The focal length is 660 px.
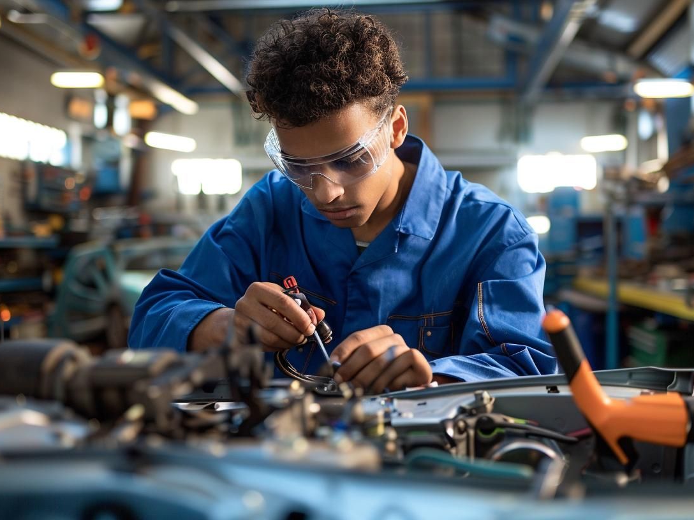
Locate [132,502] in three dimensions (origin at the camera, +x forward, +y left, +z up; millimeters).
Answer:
(513, 167, -189)

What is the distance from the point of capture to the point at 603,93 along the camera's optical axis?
11.1m

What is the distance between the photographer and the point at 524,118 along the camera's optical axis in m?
11.9

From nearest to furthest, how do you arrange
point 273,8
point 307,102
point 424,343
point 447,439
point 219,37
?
point 447,439 < point 307,102 < point 424,343 < point 273,8 < point 219,37

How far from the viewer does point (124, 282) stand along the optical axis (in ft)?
18.3

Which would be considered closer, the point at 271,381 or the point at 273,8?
the point at 271,381

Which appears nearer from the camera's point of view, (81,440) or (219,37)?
(81,440)

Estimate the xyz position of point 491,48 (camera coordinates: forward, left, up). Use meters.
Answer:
(12.24, -2.68, 3.94)

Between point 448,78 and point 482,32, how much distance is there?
4.44 feet

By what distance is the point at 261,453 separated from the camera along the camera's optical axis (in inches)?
21.1

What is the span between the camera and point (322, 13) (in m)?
1.47

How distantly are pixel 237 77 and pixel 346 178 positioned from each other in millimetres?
9144

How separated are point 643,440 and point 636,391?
0.77 ft

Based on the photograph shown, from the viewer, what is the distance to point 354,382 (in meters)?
1.09

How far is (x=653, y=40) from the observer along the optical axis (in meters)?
8.96

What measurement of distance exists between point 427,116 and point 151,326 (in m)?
10.7

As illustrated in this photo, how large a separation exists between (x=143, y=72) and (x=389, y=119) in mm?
7110

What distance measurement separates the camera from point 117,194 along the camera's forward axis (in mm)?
10345

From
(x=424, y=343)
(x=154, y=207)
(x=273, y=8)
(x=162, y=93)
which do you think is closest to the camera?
(x=424, y=343)

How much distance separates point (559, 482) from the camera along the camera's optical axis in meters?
0.72

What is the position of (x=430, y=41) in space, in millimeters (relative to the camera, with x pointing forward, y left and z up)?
(10768, -1370, 3579)

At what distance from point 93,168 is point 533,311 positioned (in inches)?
357

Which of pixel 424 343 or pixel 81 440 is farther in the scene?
pixel 424 343
